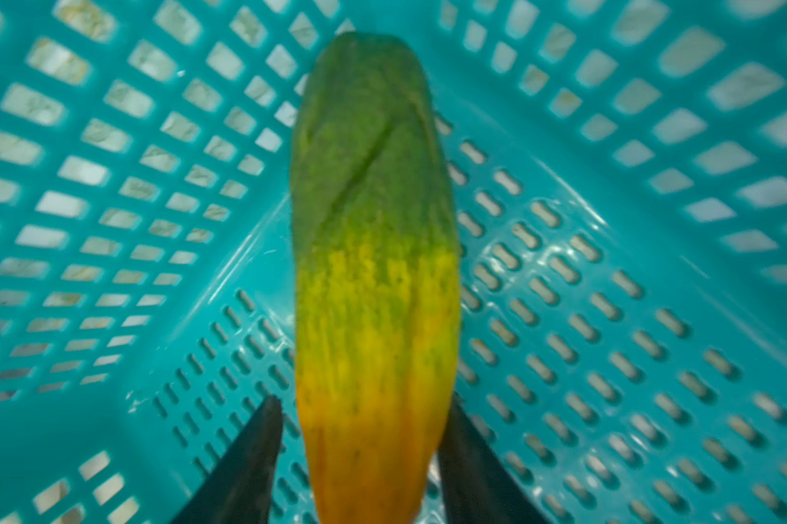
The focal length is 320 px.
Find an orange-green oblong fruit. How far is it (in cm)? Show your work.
Position in the image: (373, 248)
Edges: (296, 280), (458, 275)
Size in the image = √((458 − 296)² + (280 − 275)²) = 162 px
Actual size ≈ 3.6 cm
Distance from the camera = focal length × actual size / size in the image = 320 × 3.6 / 162 = 7.1 cm
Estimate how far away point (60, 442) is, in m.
0.121
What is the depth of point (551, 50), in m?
0.081
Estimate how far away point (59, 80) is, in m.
0.064
